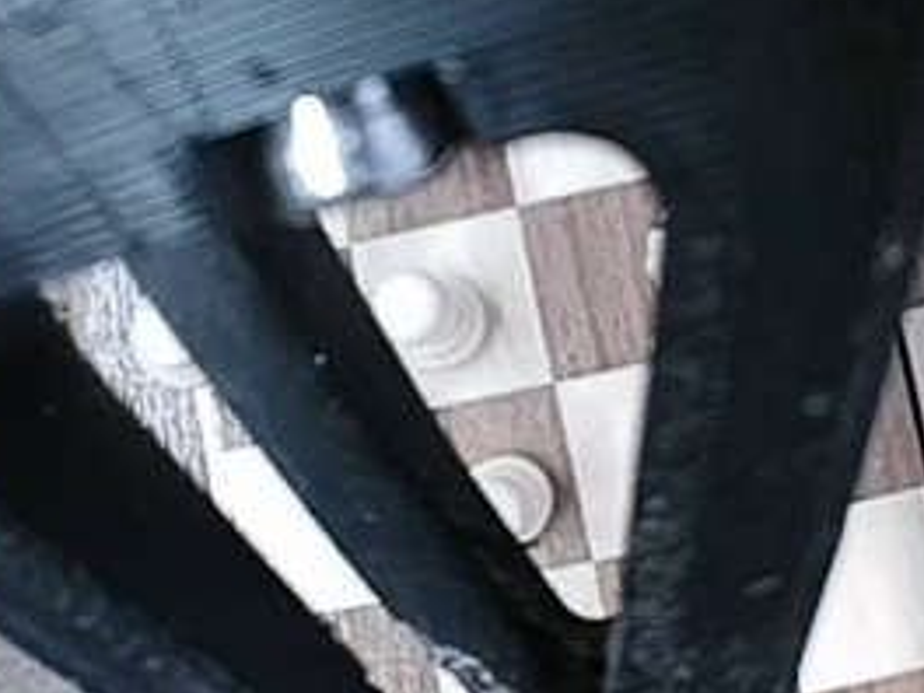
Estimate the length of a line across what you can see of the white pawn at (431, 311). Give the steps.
True size ~ 1.8 cm
Edge pixels: (411, 269), (459, 366)
Size in pixels = sqrt((459 - 411)**2 + (366 - 269)**2) = 108 px
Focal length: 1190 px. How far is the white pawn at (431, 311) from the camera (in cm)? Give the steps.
Distance from the camera = focal length * true size / size in pixels = 1190 * 1.8 / 108 = 19.8 cm
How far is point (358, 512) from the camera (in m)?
0.088
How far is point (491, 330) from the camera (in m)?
0.200
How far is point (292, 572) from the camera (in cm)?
19.9
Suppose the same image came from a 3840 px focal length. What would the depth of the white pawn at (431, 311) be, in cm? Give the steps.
Distance from the camera = focal length * true size / size in pixels = 3840 * 1.8 / 108 = 64.0 cm
